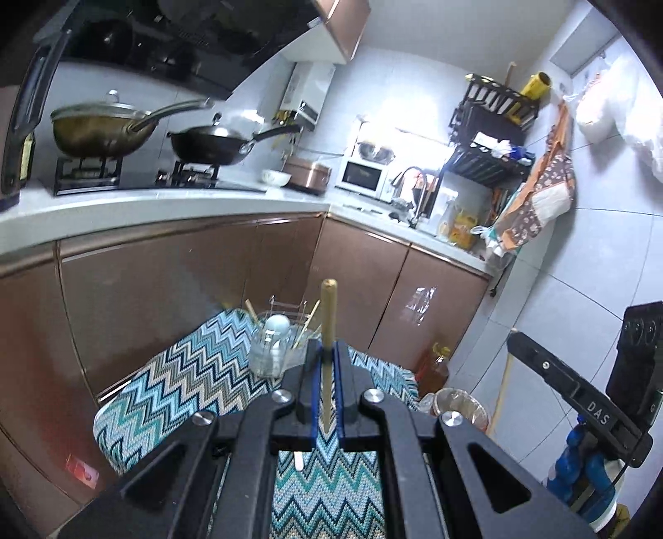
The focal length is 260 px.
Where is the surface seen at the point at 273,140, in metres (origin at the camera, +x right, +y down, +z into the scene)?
(-0.355, -0.906, 1.460)

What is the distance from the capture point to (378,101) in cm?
150.8

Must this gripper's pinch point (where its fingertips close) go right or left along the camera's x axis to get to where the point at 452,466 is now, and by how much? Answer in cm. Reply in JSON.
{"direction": "right", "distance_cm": 3.4}

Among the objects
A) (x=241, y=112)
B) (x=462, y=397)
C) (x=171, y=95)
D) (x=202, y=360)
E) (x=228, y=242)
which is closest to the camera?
(x=202, y=360)

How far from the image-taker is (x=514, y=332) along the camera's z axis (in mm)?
156

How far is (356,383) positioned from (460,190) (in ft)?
5.854

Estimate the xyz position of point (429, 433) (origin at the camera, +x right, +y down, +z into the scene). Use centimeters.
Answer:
(3.2, 4.9, 6.5)

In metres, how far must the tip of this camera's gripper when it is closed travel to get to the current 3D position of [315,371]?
0.034

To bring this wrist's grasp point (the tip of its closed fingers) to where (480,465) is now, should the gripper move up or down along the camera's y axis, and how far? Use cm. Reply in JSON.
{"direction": "down", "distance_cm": 2.0}

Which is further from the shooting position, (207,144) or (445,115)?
(445,115)

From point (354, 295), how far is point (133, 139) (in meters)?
1.179

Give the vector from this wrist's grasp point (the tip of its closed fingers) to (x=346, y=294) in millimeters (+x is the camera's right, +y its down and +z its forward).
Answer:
(97, 43, 1213)

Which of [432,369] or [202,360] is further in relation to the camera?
[432,369]

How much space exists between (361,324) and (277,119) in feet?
4.423

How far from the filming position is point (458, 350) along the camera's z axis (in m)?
1.180

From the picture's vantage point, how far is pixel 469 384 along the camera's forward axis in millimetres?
1054

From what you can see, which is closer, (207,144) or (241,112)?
(207,144)

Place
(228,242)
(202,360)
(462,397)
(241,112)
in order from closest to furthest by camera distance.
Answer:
(202,360)
(228,242)
(462,397)
(241,112)

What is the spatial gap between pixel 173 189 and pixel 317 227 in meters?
0.824

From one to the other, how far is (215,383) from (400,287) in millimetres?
997

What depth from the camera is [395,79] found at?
141.3 centimetres

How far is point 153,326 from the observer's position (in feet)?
1.495

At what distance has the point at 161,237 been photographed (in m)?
0.407

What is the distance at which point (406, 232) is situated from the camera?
1.159 metres

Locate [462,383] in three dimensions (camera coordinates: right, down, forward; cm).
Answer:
(67.3, 52.0, 106.7)

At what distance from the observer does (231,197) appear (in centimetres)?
56.2

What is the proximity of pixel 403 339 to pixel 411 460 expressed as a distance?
52.54 inches
